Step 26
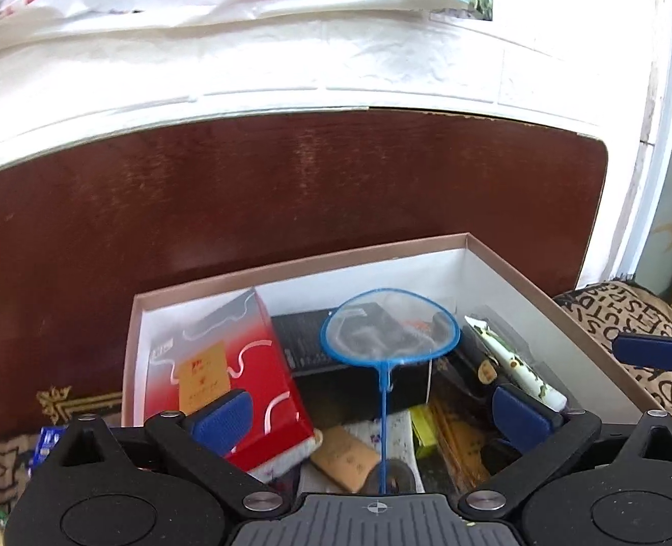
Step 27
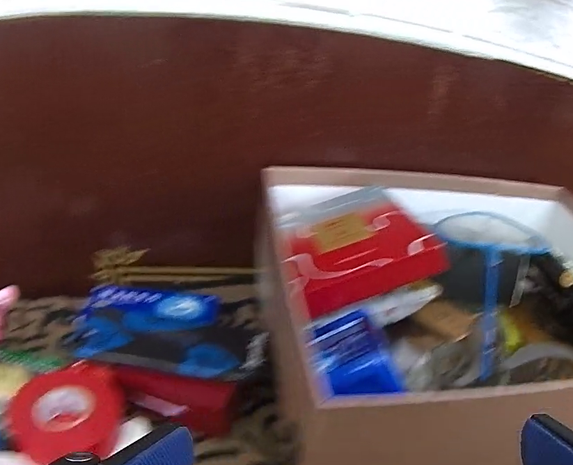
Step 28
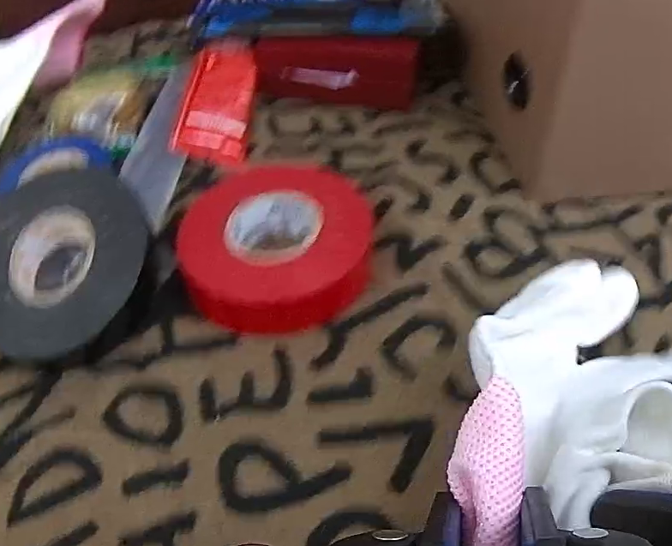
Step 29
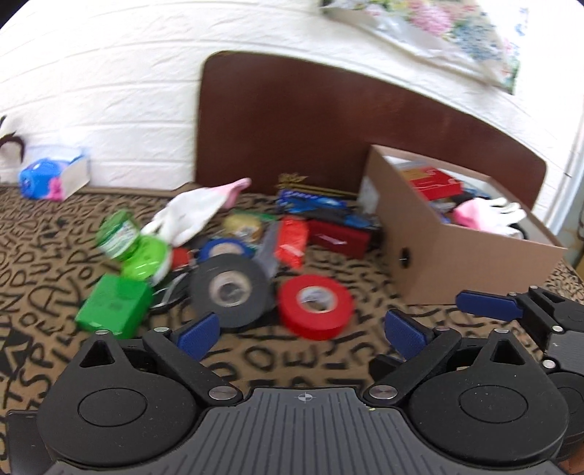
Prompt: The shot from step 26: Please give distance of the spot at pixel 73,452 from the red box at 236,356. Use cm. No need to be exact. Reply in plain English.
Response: The distance from the spot at pixel 73,452 to the red box at 236,356 is 15 centimeters.

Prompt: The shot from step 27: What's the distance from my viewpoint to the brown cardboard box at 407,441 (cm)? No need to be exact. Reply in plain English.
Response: The range from the camera to the brown cardboard box at 407,441 is 23 centimeters.

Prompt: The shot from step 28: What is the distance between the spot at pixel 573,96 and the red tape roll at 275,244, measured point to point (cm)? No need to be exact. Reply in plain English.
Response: In the real scene, the spot at pixel 573,96 and the red tape roll at 275,244 are separated by 13 centimeters, point to point.

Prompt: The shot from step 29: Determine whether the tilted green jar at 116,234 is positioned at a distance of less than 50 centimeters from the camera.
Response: yes

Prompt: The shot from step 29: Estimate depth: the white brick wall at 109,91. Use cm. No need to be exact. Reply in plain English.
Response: The depth of the white brick wall at 109,91 is 34 centimeters.

